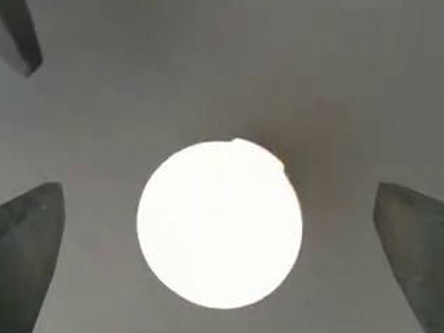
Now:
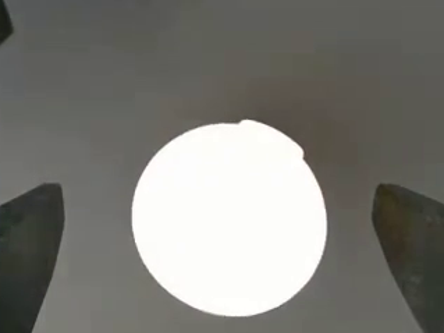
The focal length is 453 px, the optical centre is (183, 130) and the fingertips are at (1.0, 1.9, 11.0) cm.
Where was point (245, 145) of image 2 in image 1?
[235, 160]
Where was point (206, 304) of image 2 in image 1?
[199, 298]
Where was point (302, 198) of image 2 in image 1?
[280, 205]
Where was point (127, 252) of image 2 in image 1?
[131, 252]
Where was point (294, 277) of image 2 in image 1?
[275, 271]
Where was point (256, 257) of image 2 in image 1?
[237, 248]
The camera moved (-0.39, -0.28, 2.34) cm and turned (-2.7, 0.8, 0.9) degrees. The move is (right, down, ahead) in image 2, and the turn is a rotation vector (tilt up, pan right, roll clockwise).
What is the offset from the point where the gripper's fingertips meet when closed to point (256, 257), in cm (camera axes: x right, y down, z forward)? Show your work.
Match in image 1: (237, 248)
Lens distortion: small
With the camera's turn undone = (237, 248) rotated by (2.7, -0.8, -0.9) degrees = (232, 224)
Parallax in y = 224 - 257 = -33 px
Pixels from centre = 224 - 130 = 94 px
Depth = (focal length * move down - pixels from centre * move ahead) / parallax = (453 * (-0.28) - 94 * 2.34) / (-33) = (-126.84 - 219.96) / (-33) = -346.8 / (-33) = 10.5 cm
Right of the camera = (x - centre x) * depth / focal length = (256 - 183) * 10.5 / 453 = 1.7 cm
Down from the camera = (y - centre y) * depth / focal length = (257 - 130) * 10.5 / 453 = 2.9 cm
Offset = (right, down, depth) - fingertips = (1.7, 2.9, 10.5) - (1.0, 1.9, 11.0) = (0.7, 1.0, -0.5) cm
Between the fingers? yes
